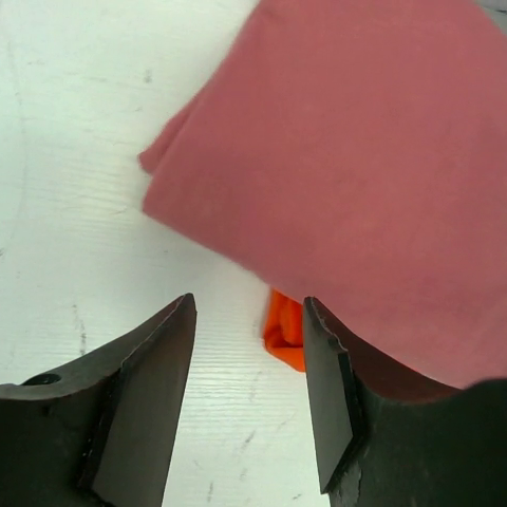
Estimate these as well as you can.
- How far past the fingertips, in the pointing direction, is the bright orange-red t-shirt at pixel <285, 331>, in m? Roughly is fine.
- 0.05 metres.
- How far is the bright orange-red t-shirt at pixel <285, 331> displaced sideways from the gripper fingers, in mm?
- Right by 18 millimetres.
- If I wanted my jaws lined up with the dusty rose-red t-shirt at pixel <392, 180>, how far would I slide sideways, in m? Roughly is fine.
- Right by 0.08 metres.
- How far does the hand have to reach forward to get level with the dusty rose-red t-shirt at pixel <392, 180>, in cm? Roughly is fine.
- 10 centimetres.
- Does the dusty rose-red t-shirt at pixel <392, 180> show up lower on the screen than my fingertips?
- No.
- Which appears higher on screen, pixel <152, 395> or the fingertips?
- The fingertips.
